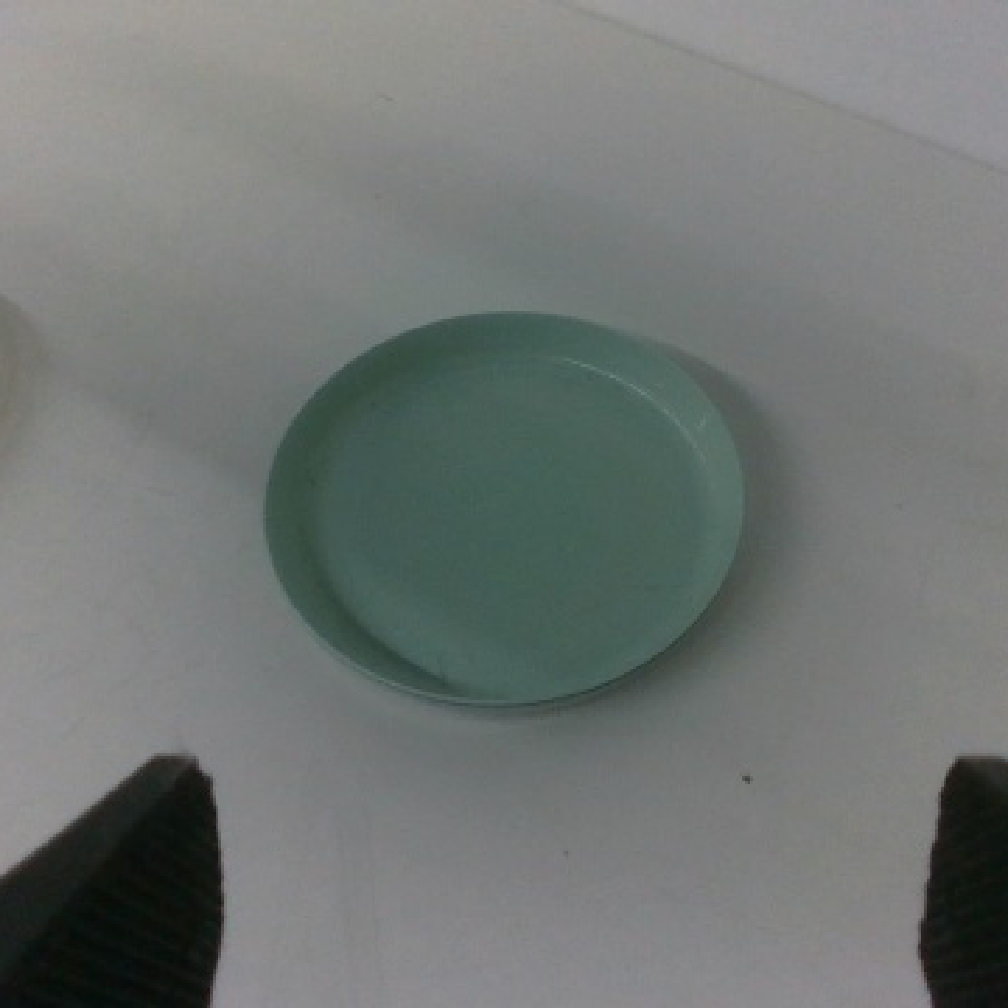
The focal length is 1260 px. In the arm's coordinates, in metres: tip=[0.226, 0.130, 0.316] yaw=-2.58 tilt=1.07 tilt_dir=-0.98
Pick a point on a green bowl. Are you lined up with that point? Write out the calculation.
Green bowl: at (505, 491)
Where the gripper would land if lowered straight down: below the image
Offset right in the image: about -0.025 m
Offset up in the image: about 0.290 m
Image right, in the arm's axes = (cos(yaw), sin(yaw)) = (cos(-2.58), sin(-2.58)) = (-0.846, -0.533)
Image up, in the arm's axes = (-sin(yaw), cos(yaw)) = (0.533, -0.846)
Move = offset right * image right + offset up * image up = -0.025 * (-0.846, -0.533) + 0.290 * (0.533, -0.846) = (0.176, -0.232) m
Target = tip + move = (0.226, 0.130) + (0.176, -0.232) = (0.402, -0.102) m
Distance to move = sqrt(0.176^2 + (-0.232)^2) = 0.291 m
Lined up (within 0.02 m)? 0.291 >= 0.02, so no
